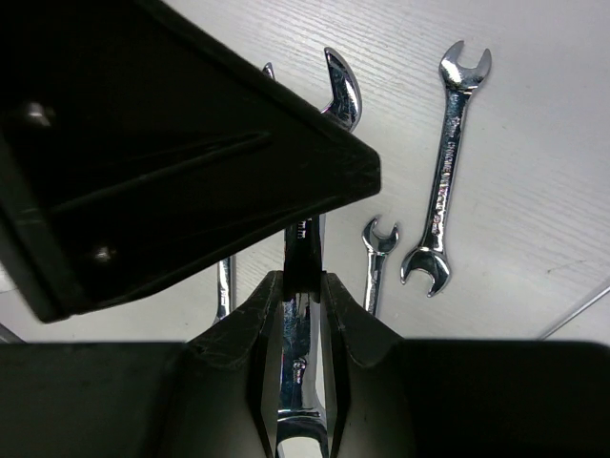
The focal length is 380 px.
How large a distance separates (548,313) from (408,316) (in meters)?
0.083

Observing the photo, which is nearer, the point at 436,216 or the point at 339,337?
the point at 339,337

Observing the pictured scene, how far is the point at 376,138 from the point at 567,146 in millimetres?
109

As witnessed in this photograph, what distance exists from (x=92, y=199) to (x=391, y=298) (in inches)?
8.36

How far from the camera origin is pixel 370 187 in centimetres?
10.4

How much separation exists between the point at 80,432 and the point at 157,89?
64 mm

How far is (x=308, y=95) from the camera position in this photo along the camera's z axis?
258mm

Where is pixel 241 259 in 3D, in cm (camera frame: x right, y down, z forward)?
(-4.6, 2.4, 28.8)

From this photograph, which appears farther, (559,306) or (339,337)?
(559,306)

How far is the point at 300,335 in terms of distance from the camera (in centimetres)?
15.1

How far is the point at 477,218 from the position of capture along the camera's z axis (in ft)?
0.761

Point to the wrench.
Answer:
(340,96)

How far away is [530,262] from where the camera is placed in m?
0.225

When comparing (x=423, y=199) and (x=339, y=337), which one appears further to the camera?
(x=423, y=199)

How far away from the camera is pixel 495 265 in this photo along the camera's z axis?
23.2 cm

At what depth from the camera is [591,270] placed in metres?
0.215

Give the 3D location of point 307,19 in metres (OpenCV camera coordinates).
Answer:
(0.004, -0.141, 0.252)

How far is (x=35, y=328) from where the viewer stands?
37.0 cm
